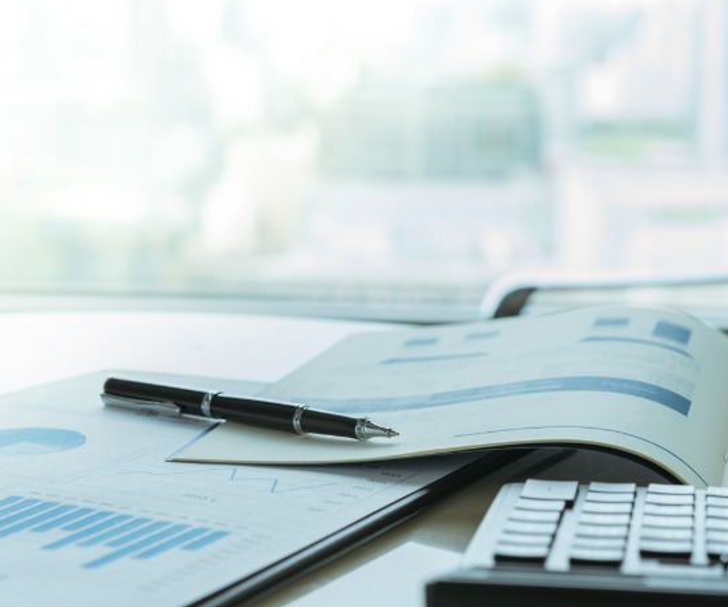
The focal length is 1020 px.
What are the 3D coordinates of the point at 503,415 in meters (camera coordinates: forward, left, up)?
(0.44, -0.06, -0.05)

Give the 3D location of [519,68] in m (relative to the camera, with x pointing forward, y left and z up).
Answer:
(8.95, -1.37, 2.07)

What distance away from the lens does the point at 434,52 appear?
9.00 meters

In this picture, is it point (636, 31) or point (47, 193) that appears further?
point (47, 193)

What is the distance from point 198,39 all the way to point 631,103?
13.0 feet

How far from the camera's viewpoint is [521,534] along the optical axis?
1.03ft

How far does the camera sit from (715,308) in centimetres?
96

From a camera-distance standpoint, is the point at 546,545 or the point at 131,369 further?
the point at 131,369

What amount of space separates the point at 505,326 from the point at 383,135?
9264 mm

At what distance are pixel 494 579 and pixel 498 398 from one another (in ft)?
0.66

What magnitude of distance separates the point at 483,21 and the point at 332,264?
276 cm

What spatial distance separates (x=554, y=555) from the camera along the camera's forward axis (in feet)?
0.97

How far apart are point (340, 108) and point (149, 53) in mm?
1887

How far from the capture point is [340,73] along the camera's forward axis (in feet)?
31.3

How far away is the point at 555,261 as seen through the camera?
9334 mm

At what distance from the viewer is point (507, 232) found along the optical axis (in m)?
9.43

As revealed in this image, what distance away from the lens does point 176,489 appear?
1.30 ft

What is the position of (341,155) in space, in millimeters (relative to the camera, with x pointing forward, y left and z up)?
(10302, 229, 1504)

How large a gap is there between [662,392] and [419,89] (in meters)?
9.26

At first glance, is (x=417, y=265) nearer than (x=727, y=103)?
No

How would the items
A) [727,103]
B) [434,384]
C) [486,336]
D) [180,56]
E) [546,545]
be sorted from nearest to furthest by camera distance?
[546,545] < [434,384] < [486,336] < [727,103] < [180,56]

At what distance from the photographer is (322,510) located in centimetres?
37

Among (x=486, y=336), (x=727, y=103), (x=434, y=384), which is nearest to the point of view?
(x=434, y=384)
